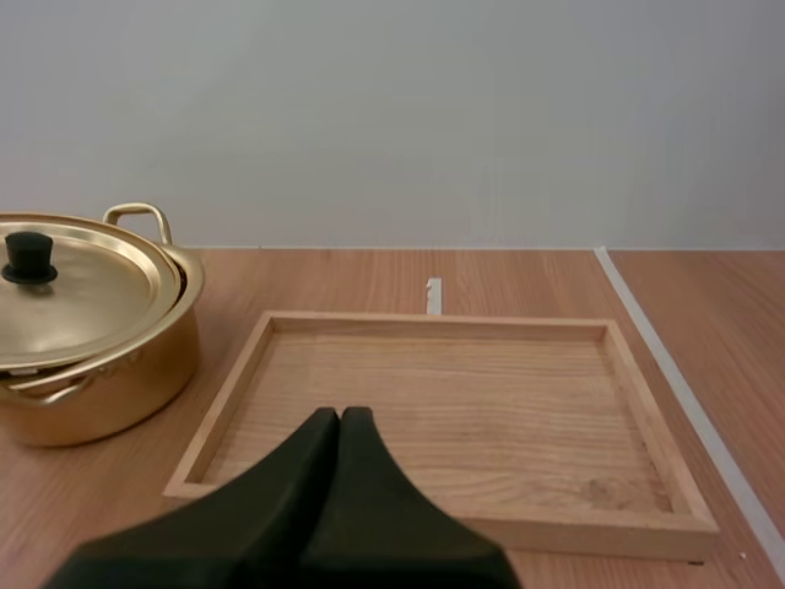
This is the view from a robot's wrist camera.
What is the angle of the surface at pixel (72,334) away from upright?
81 degrees

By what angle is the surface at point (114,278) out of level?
22 degrees

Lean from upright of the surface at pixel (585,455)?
89 degrees

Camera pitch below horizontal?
33 degrees

